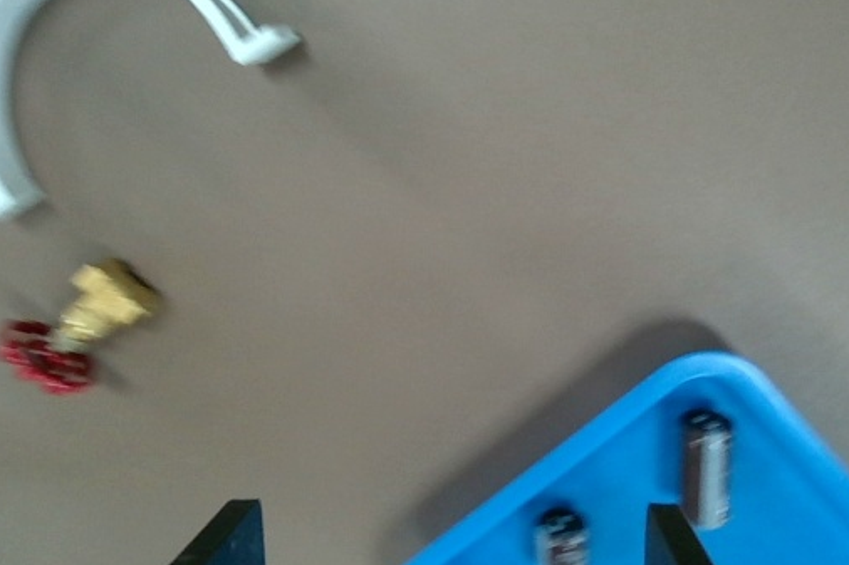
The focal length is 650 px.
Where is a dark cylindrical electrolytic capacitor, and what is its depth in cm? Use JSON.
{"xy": [708, 431], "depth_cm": 34.6}
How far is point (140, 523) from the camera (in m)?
0.421
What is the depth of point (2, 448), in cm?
41.0
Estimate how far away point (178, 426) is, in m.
0.399
